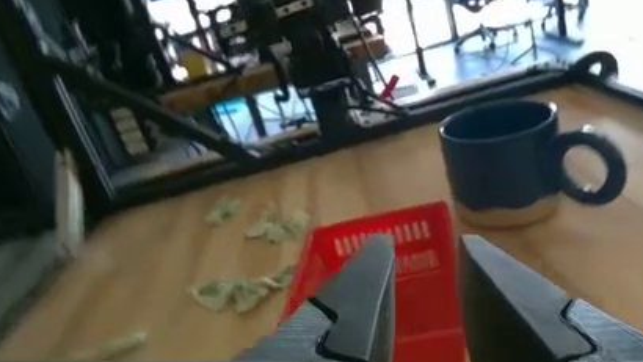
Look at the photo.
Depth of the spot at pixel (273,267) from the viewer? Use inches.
19.3 in.
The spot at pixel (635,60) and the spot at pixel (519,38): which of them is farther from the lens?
The spot at pixel (519,38).
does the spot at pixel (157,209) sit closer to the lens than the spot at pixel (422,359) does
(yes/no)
No.
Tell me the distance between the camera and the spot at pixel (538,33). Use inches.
159.1 in.
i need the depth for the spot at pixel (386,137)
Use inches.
29.4 in.
